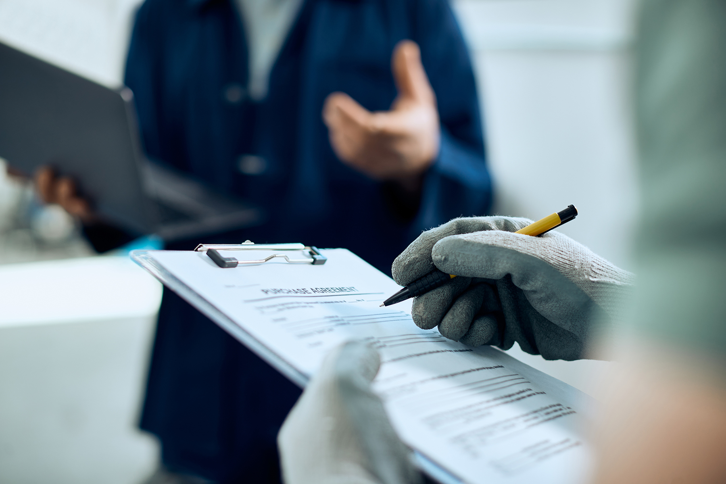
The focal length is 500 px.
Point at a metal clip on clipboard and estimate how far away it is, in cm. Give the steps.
Location: (253, 246)
Endpoints: (195, 249), (326, 257)
Apparent size = sqrt((326 - 195)^2 + (257 - 249)^2) = 131 px
Real size: about 9.3 cm
Distance from the camera = focal length * real size / apparent size = 500 * 9.3 / 131 = 35.5 cm
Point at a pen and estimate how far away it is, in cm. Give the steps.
Location: (443, 276)
Endpoints: (380, 305), (576, 209)
Apparent size = sqrt((576 - 380)^2 + (305 - 209)^2) = 218 px
Real size: about 15.0 cm
Distance from the camera = focal length * real size / apparent size = 500 * 15.0 / 218 = 34.4 cm
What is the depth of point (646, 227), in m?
0.179
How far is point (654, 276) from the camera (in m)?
0.177
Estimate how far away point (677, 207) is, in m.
0.171
